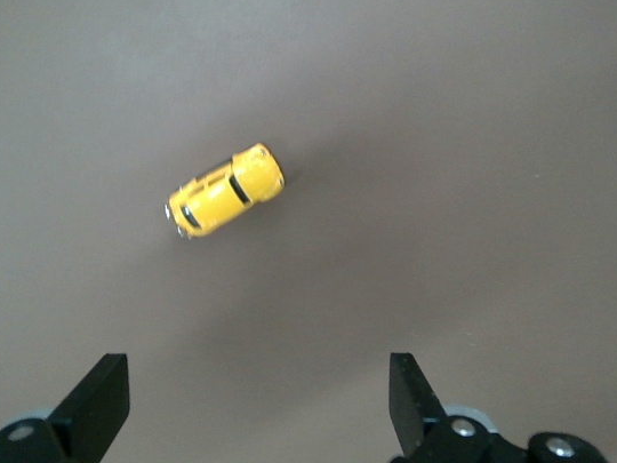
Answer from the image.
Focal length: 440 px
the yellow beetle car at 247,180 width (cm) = 5
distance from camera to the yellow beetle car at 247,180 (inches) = 15
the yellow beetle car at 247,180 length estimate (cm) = 11
